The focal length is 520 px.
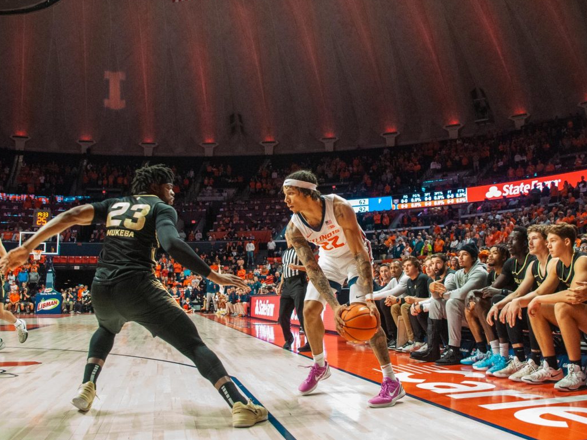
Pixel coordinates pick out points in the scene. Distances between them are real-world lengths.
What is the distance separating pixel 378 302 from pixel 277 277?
42.1 feet

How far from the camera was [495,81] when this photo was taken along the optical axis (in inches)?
1063

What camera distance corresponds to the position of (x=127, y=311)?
368cm

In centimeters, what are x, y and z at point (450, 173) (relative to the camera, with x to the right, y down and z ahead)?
(853, -252, 2796)

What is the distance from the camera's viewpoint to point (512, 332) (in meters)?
5.38

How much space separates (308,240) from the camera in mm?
4705

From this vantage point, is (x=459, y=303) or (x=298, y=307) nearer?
(x=459, y=303)

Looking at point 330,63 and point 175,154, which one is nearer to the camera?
point 330,63

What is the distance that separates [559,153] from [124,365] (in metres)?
24.1

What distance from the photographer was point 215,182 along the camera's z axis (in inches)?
1298

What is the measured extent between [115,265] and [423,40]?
2550 centimetres

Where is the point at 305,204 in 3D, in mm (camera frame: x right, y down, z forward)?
(100, -133, 4393)

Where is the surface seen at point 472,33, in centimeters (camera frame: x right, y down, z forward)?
(880, -916, 2514)

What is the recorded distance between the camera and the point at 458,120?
29509 millimetres

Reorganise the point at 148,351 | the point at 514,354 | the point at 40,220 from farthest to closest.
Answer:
the point at 40,220 → the point at 148,351 → the point at 514,354

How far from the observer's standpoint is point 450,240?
19.6 metres

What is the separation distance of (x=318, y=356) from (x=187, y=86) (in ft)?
88.1

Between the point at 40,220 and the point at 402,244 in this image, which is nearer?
the point at 402,244

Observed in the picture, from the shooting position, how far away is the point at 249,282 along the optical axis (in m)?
20.9

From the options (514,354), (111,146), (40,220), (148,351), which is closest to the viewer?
(514,354)

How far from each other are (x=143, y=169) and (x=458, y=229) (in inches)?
691

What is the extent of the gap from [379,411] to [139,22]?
2666 cm

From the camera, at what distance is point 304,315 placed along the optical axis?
4696 mm
